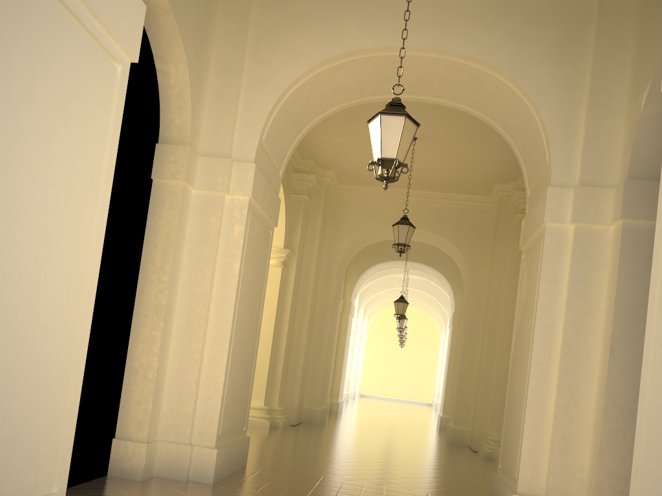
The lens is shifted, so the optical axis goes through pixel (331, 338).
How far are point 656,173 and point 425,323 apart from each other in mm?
35639

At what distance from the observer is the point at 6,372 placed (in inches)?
124

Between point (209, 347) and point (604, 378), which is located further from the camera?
point (209, 347)

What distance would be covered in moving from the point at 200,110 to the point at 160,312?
8.49 feet

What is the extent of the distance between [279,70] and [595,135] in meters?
3.89

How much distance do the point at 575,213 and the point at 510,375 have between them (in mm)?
2335

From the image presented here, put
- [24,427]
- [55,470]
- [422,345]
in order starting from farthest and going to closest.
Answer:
[422,345]
[55,470]
[24,427]

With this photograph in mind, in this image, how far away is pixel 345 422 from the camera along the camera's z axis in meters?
17.1

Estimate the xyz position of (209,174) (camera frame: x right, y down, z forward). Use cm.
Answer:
(-151, -204, 705)

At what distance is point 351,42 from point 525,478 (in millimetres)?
5687

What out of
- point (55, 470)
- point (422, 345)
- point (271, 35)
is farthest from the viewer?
point (422, 345)

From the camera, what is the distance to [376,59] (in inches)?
287

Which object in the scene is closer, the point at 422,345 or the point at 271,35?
the point at 271,35

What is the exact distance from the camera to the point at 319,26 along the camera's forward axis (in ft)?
23.4

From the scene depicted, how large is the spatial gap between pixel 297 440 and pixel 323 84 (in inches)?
271

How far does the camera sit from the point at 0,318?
3061 mm

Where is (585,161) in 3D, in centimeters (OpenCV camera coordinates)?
(292, -203, 650)

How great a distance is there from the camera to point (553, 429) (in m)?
6.38

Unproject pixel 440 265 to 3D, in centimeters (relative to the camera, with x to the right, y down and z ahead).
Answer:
(381, -252, 1967)

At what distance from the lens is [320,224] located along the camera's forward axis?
1467cm

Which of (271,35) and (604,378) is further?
(271,35)

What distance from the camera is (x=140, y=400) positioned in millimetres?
6680

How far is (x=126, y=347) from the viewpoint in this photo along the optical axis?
6700 mm
